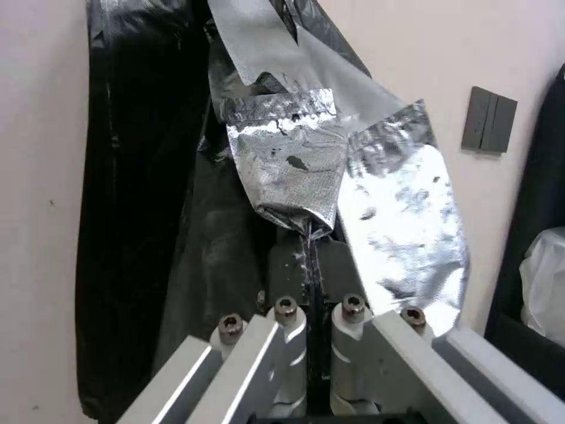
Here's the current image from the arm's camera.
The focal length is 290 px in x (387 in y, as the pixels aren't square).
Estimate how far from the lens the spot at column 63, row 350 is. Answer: about 0.310 m
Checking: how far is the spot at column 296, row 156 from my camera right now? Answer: about 0.161 m
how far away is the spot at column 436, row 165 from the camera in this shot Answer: about 0.186 m
